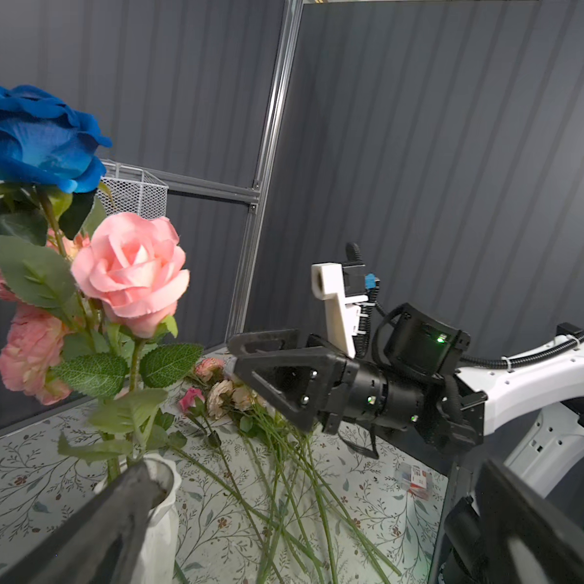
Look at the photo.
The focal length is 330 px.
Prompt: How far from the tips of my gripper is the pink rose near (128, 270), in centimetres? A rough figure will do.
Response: 13

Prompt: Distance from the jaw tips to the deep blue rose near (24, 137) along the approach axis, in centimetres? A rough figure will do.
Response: 14

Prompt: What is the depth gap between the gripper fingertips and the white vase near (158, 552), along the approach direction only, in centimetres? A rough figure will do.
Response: 11

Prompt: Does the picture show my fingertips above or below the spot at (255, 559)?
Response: above

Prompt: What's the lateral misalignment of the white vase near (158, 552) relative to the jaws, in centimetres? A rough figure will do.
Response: 14 to the left

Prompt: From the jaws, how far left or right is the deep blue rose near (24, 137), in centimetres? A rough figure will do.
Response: 16 to the left

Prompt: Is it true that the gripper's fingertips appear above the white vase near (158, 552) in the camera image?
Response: yes

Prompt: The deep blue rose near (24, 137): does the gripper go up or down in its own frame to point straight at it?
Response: up

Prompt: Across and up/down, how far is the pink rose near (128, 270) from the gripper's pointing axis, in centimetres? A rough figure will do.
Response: 9 to the left; 2 up

